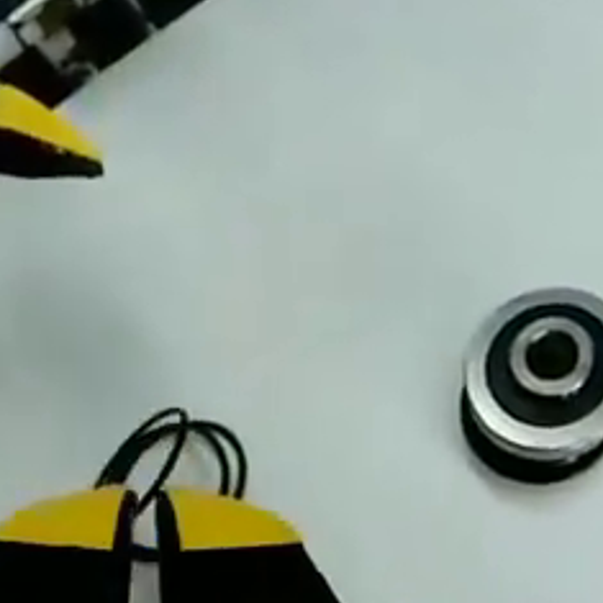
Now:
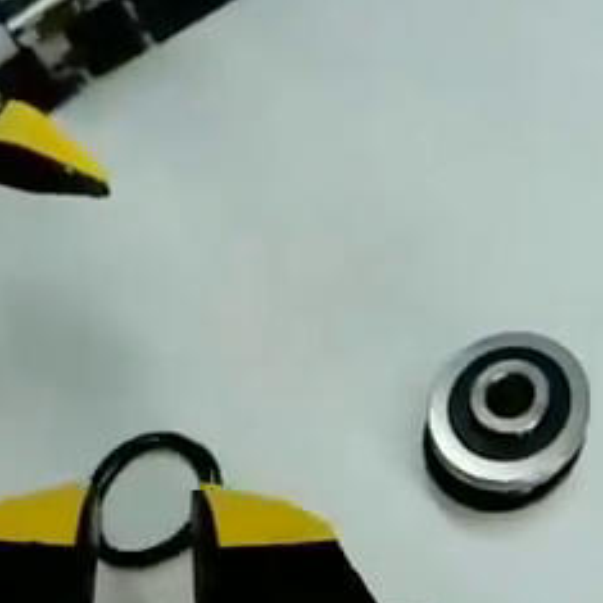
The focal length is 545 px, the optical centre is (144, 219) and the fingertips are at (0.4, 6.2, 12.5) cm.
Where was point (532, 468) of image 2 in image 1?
[577, 435]
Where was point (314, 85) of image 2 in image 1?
[319, 57]
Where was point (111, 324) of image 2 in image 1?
[120, 308]
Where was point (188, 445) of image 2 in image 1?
[208, 427]
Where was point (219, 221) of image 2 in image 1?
[226, 198]
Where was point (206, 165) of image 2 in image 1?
[211, 144]
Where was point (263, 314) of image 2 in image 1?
[279, 288]
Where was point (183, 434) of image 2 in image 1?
[200, 417]
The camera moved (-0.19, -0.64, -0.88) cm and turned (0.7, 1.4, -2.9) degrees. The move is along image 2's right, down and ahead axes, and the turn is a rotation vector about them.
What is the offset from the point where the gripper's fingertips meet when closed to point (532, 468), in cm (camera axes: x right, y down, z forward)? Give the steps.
Match in image 1: (577, 435)
Lens distortion: too large to triangulate
Depth ~ 8.5 cm
Right of the camera ~ 8.3 cm
Down from the camera ~ 5.3 cm
Offset = (right, down, depth) - fingertips = (8.3, 5.3, 8.5) - (0.4, 6.2, 12.5) = (7.9, -0.9, -4.0) cm
Between the fingers? no
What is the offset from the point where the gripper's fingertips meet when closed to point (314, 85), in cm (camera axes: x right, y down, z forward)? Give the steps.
Match in image 1: (319, 57)
Lens distortion: too large to triangulate
Depth ~ 31.3 cm
Right of the camera ~ 10.3 cm
Down from the camera ~ -8.1 cm
Offset = (right, down, depth) - fingertips = (10.3, -8.1, 31.3) - (0.4, 6.2, 12.5) = (9.9, -14.3, 18.8) cm
Between the fingers? no
